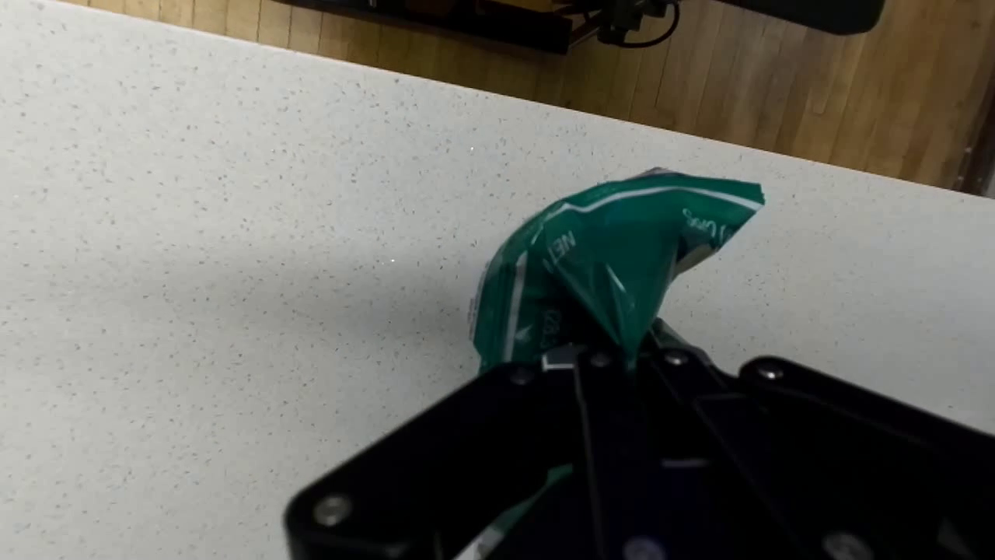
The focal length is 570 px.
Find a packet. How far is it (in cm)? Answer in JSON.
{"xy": [615, 242], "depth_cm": 14.1}
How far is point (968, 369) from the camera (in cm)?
58.9
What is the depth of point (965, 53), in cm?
153.4
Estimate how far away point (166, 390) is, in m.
0.410
